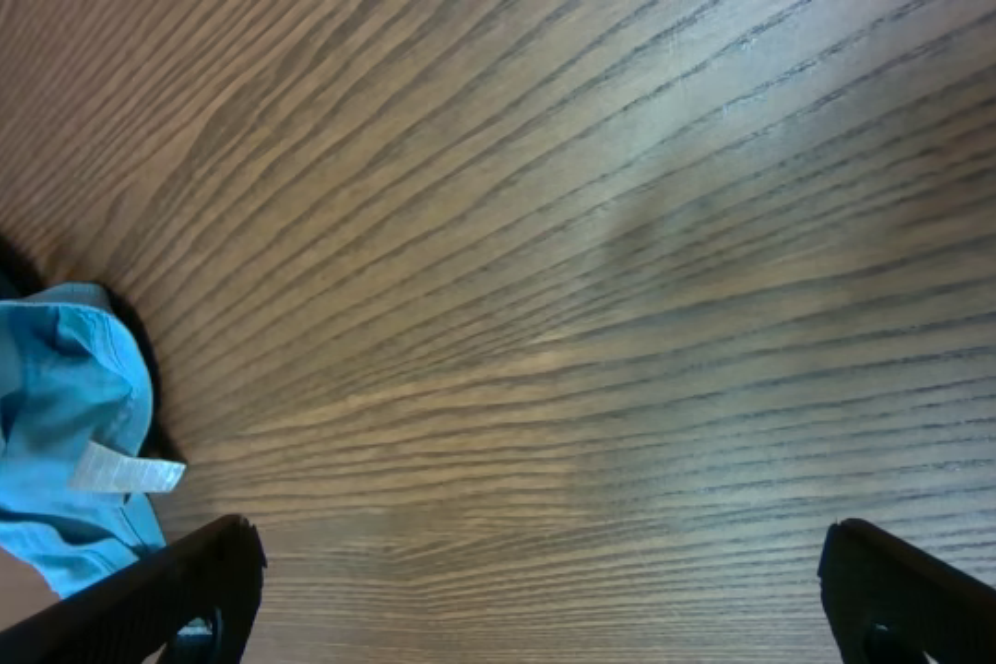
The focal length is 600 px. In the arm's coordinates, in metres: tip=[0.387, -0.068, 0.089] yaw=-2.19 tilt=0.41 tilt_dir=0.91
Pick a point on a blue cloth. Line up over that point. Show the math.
Blue cloth: at (52, 371)
Where the gripper would land: (672, 327)
Gap right in the picture ≈ -0.309 m
Gap up in the picture ≈ -0.074 m
Picture right, in the arm's axes = (cos(yaw), sin(yaw)) = (cos(-2.19), sin(-2.19)) = (-0.580, -0.814)
Picture up, in the arm's axes = (-sin(yaw), cos(yaw)) = (0.814, -0.580)
Move = gap right × picture right + gap up × picture up = -0.309 × (-0.580, -0.814) + (-0.074) × (0.814, -0.580) = (0.119, 0.294) m
New position = tip + move = (0.387, -0.068) + (0.119, 0.294) = (0.506, 0.226) m
Distance to move = √(0.119² + 0.294²) = 0.317 m
Lined up to begin with (within 0.02 m)? 0.317 ≥ 0.02, so no
